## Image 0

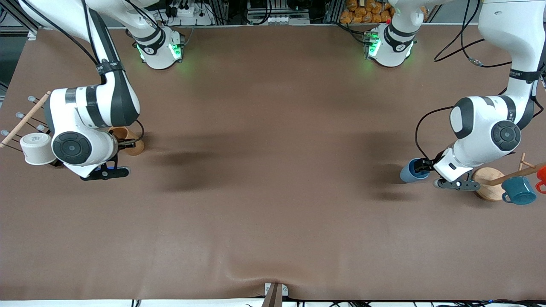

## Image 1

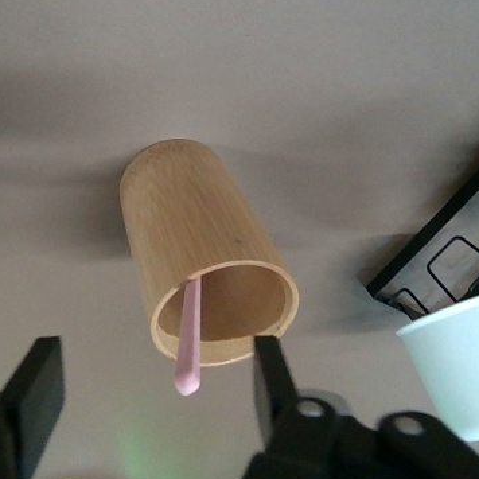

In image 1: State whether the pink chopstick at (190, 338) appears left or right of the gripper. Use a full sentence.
Compared with the jaws, the pink chopstick at (190, 338) is off to the right.
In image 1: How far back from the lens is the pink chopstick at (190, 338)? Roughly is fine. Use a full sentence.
The depth of the pink chopstick at (190, 338) is 8 in.
